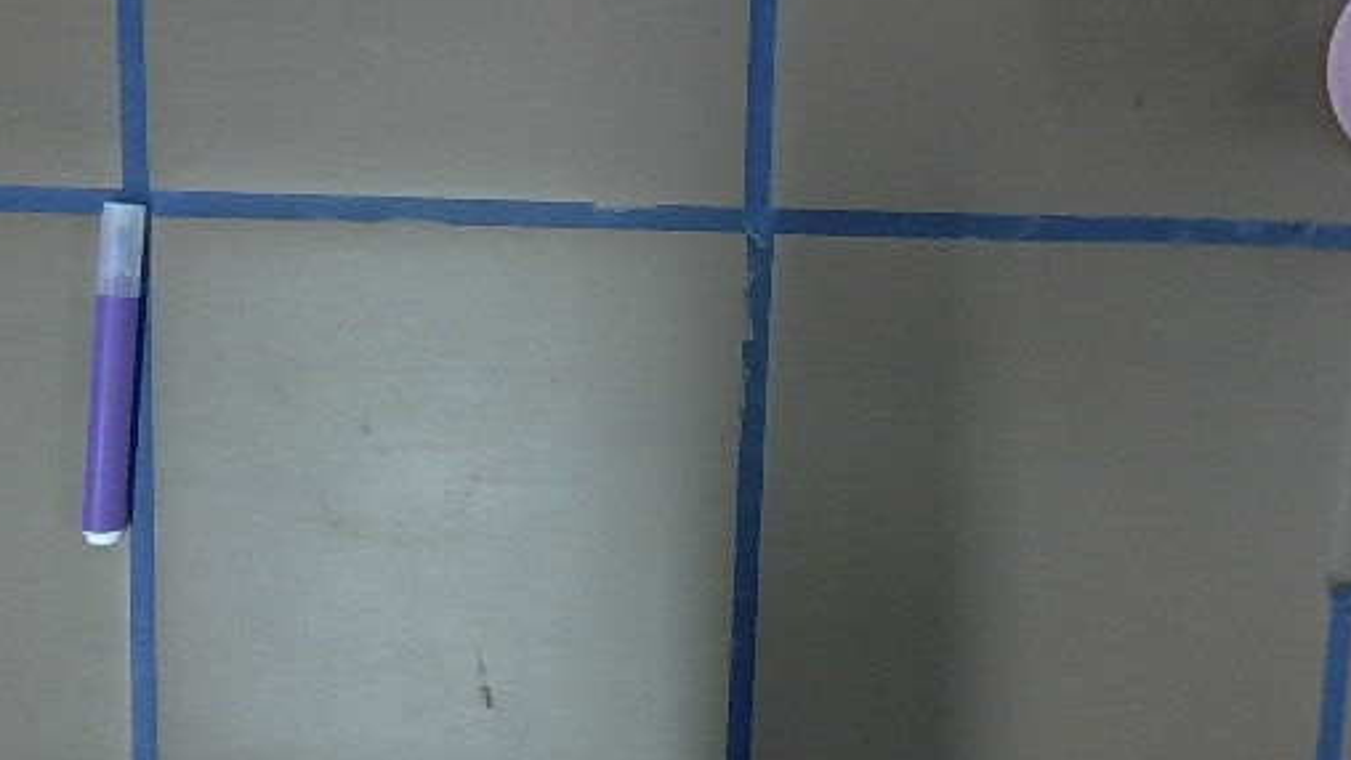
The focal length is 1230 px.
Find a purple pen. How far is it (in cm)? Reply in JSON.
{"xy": [107, 514], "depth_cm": 48.1}
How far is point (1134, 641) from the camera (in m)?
0.498
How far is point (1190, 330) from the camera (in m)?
0.482
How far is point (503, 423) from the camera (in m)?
0.487
